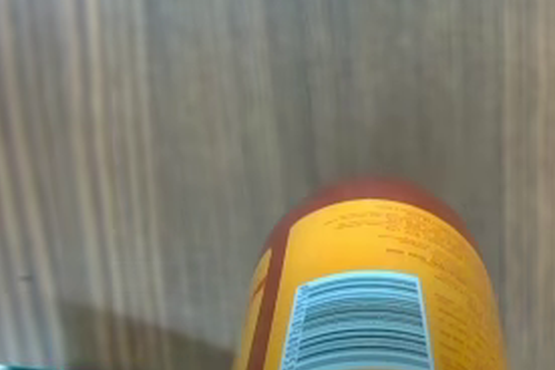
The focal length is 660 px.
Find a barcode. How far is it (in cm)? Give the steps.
Location: (358, 324)
Edge pixels: (288, 331), (424, 320)
Apparent size = √((424 - 288)² + (331 - 320)²) = 136 px
Actual size ≈ 1.9 cm
Depth = focal length · actual size / apparent size = 660 · 1.9 / 136 = 9.2 cm
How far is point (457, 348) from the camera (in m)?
0.09
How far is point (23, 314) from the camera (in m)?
0.24
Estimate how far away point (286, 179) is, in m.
0.23
